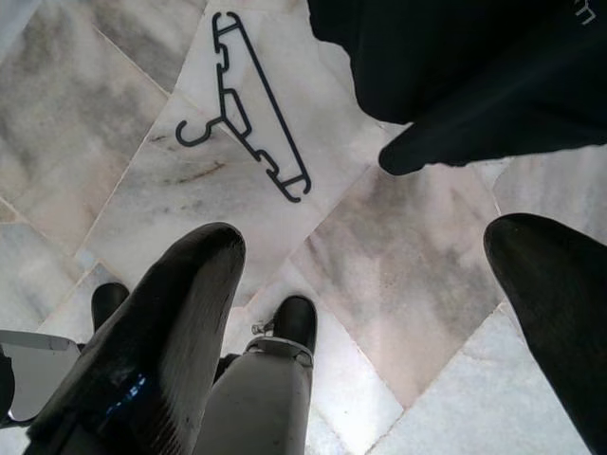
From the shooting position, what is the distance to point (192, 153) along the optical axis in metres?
0.653

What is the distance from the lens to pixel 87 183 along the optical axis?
2.157 feet

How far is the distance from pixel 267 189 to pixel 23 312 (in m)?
0.464

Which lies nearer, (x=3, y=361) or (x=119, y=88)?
(x=3, y=361)

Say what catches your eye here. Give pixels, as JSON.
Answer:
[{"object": "black hanger", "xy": [251, 103]}]

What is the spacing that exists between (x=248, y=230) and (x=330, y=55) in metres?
0.331

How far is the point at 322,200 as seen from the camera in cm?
63.9

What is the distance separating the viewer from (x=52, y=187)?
25.97 inches

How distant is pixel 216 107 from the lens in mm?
657

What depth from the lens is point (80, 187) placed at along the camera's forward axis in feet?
2.157

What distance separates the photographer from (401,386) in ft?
2.027

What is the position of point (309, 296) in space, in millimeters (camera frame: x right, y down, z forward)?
(8, 117, 630)

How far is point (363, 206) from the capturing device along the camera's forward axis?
0.636 meters

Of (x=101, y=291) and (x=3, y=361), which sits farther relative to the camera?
(x=101, y=291)

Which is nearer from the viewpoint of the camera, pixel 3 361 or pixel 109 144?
pixel 3 361

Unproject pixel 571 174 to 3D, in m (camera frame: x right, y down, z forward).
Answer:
(0.441, -0.084, 0.631)

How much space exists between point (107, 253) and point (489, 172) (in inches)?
25.84

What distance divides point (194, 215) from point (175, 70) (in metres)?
0.259
